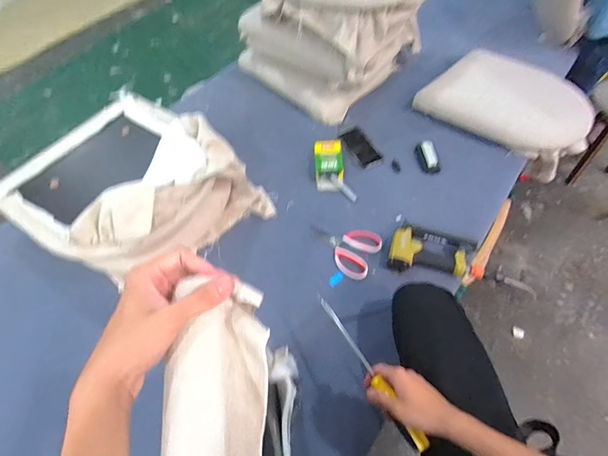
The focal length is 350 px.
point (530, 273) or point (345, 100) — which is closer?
point (345, 100)

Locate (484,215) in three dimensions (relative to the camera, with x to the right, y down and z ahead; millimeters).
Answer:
(510, -35, 997)

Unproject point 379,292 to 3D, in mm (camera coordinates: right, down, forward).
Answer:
(170, 146, 793)

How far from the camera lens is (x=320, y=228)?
36.10 inches

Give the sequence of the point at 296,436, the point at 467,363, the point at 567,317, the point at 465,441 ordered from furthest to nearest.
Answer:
the point at 567,317, the point at 296,436, the point at 467,363, the point at 465,441

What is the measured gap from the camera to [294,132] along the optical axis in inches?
44.44

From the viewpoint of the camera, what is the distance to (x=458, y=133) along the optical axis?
3.394 feet

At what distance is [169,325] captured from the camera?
0.944 ft

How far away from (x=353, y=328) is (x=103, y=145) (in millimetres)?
795

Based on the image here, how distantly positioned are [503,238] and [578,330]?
1.531ft

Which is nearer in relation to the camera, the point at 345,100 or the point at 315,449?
the point at 315,449

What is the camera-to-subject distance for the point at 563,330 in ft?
4.706

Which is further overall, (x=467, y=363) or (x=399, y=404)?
(x=467, y=363)

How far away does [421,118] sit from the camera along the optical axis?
3.730 feet

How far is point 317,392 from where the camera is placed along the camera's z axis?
687 mm

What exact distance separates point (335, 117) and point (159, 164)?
580 millimetres

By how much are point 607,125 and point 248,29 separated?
1.875 meters

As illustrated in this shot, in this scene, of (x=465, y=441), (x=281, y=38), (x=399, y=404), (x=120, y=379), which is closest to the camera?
(x=120, y=379)

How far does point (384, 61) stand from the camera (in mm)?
1199

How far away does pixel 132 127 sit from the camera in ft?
3.207

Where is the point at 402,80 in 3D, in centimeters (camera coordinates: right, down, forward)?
(36.7, -54.9, 130.9)

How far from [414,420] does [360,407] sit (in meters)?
0.207

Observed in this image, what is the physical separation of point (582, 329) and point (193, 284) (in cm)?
168.2
